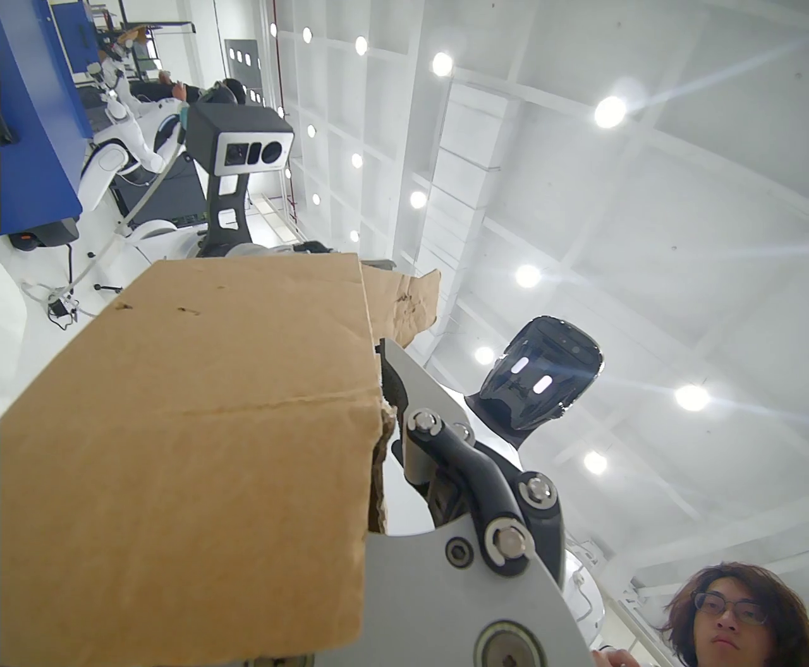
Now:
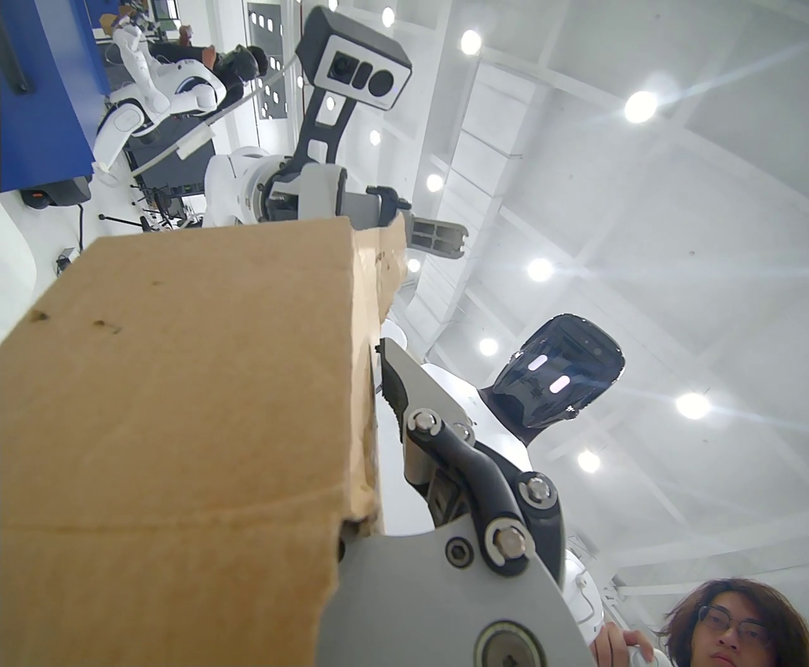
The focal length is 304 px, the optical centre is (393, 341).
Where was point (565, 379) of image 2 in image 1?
[547, 379]
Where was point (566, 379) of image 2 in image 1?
[548, 379]
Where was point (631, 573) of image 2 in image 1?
[649, 574]
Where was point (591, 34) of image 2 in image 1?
[556, 47]
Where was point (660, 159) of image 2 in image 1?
[634, 160]
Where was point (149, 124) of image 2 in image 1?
[133, 162]
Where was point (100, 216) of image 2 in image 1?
[89, 254]
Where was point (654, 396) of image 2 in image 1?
[653, 391]
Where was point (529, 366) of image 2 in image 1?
[513, 369]
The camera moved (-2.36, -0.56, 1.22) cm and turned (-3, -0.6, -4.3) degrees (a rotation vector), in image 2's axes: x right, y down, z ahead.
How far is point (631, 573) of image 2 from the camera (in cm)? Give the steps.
Same point in image 1: (649, 574)
Lens distortion: too large to triangulate
Depth: about 593.3 cm
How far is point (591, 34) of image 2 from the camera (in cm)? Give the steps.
Same point in image 1: (556, 47)
Lens distortion: too large to triangulate
Depth: about 349.6 cm
